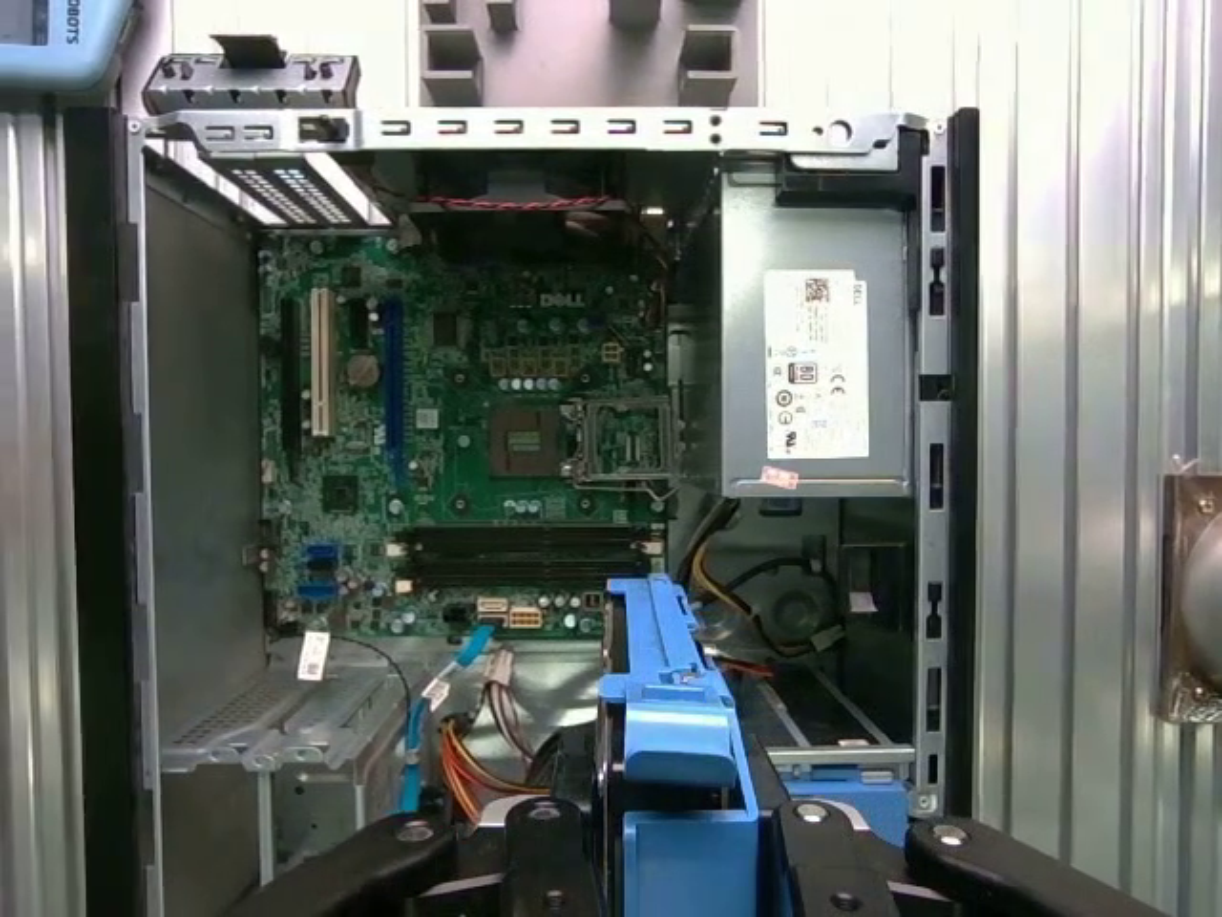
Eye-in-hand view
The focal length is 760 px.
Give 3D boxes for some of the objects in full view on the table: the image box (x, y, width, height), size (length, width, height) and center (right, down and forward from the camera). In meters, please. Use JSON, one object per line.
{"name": "metal part", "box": [160, 663, 243, 109], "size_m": [0.083, 0.015, 0.145], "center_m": [-0.154, 0.125, 0.385]}
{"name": "metal part", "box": [563, 395, 113, 88], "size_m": [0.063, 0.047, 0.035], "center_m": [0.004, -0.011, 0.447]}

